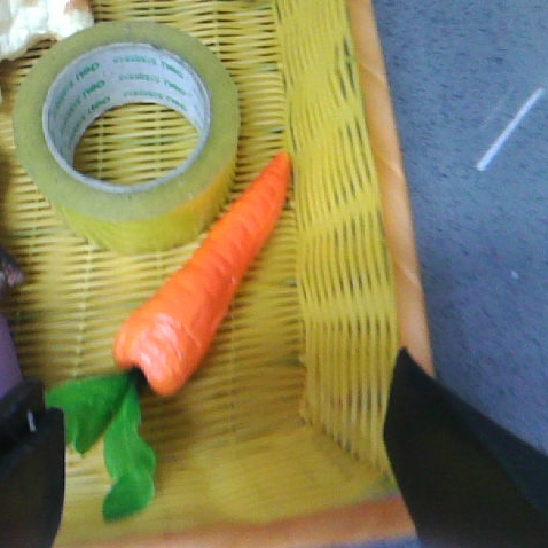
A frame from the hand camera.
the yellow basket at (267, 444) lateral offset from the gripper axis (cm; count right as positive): 2
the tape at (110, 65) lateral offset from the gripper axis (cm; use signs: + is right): -6
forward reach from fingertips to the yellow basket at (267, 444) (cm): 12
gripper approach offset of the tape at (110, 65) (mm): 216
